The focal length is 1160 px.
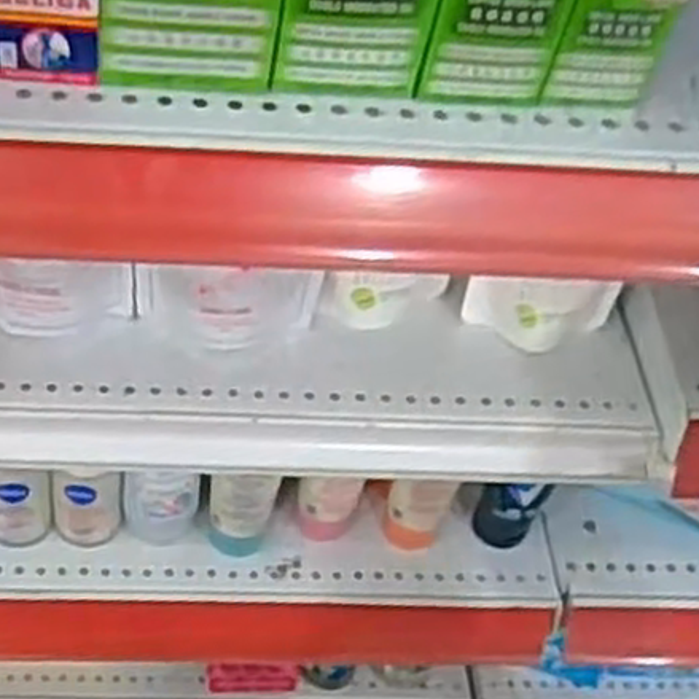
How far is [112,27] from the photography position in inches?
15.89

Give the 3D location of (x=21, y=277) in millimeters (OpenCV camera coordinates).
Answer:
(-161, -35, 559)

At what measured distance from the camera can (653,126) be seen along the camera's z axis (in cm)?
45.6

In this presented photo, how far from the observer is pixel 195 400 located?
0.55 metres

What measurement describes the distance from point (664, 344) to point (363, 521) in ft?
0.69

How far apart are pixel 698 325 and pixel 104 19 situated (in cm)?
34.3

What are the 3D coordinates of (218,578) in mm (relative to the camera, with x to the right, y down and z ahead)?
(-77, 136, 671)

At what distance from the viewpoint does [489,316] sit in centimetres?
60.4

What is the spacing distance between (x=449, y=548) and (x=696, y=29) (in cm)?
33.2

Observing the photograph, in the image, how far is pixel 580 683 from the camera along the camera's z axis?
33.67 inches

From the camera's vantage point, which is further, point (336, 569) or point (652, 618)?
point (652, 618)

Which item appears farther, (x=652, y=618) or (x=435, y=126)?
(x=652, y=618)

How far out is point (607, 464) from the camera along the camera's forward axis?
59.2cm

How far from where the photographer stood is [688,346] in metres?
0.60

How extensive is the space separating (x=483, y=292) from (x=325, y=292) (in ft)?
0.26

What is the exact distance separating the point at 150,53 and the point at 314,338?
8.47 inches

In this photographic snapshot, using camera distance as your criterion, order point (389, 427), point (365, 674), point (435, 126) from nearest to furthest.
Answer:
point (435, 126), point (389, 427), point (365, 674)

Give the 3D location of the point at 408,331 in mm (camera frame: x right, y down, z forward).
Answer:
(29, -8, 610)

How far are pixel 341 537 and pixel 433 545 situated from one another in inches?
2.20

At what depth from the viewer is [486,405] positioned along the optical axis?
0.58 meters

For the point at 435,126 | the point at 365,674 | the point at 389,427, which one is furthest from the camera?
the point at 365,674

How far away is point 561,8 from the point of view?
42.2 centimetres

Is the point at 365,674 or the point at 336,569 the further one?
the point at 365,674
